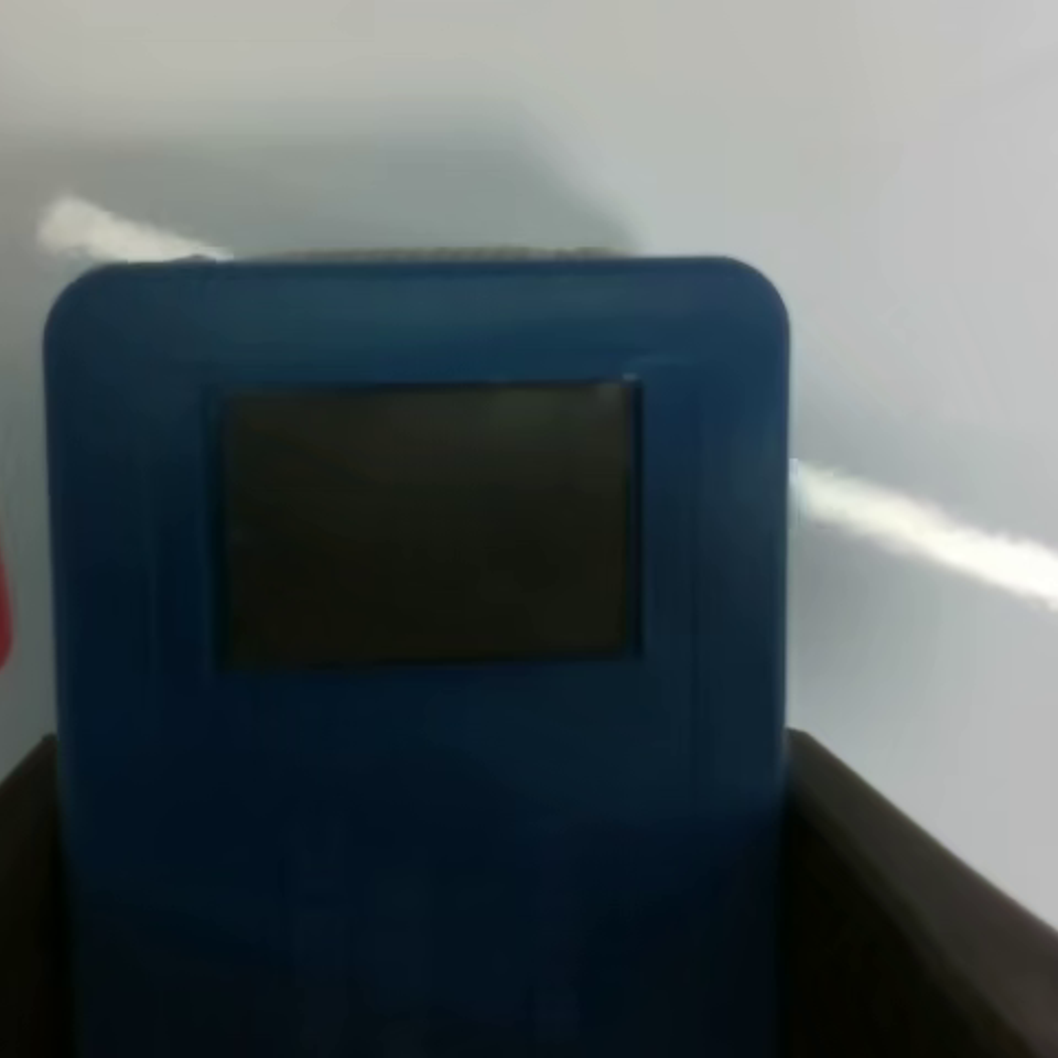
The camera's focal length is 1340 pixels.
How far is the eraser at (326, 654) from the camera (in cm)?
9.6
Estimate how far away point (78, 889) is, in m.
0.095
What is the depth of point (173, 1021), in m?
0.097
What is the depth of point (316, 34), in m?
0.146
